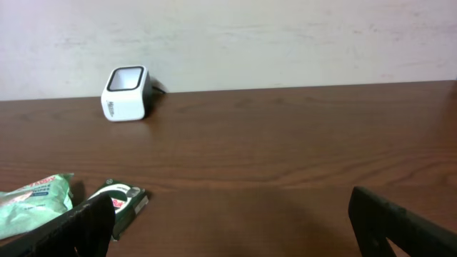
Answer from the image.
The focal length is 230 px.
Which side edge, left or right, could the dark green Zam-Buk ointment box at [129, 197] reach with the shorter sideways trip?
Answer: left
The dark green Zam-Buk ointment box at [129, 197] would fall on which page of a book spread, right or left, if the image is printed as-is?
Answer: left
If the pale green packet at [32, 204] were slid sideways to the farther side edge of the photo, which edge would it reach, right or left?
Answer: right
